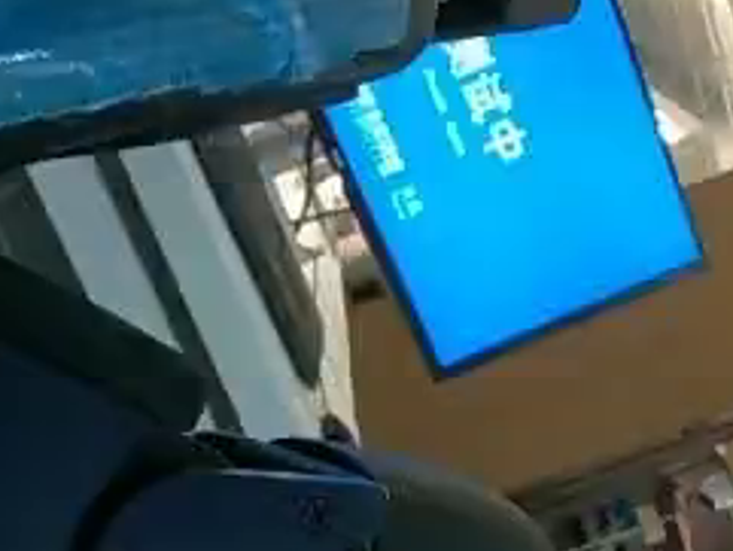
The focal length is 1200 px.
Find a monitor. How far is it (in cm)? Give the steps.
Position in the image: (512, 181)
Endpoints: (372, 239), (654, 118)
Size in pixels = √((654 − 372)² + (239 − 118)²) = 307 px
Actual size ≈ 33.4 cm
Distance from the camera = focal length × actual size / size in pixels = 1200 × 33.4 / 307 = 130.6 cm
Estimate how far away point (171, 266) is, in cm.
104.3
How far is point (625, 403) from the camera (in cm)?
337.7
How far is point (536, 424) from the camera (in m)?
3.362
